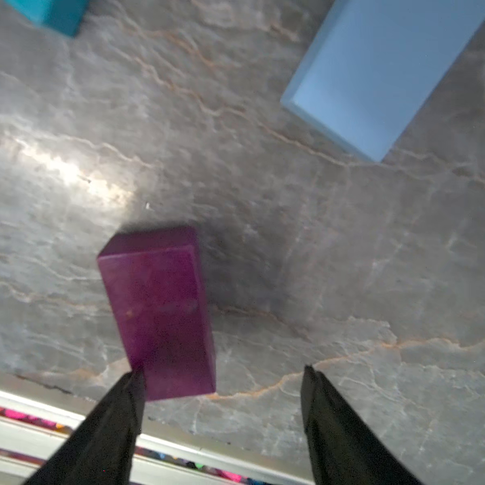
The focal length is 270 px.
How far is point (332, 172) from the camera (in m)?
0.088
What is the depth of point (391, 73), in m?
0.064
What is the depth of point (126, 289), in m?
0.084
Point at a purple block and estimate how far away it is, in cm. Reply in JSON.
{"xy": [149, 263], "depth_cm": 8.1}
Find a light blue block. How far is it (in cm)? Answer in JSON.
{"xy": [381, 54], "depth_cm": 6.3}
